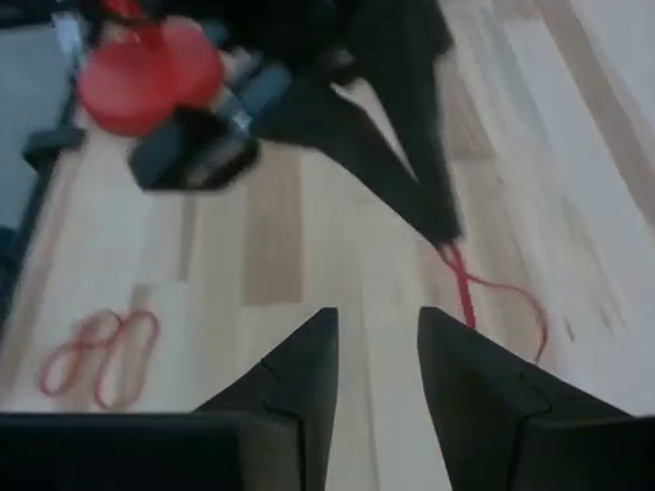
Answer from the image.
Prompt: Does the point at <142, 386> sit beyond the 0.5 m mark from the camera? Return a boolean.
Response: false

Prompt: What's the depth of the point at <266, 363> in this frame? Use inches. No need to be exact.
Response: ~3 in

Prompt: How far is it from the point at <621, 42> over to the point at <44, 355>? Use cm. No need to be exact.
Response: ~58 cm

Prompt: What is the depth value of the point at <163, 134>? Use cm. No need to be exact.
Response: ~17 cm

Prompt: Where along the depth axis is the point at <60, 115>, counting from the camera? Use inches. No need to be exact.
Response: ~18 in

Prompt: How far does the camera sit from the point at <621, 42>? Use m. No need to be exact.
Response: ~0.43 m

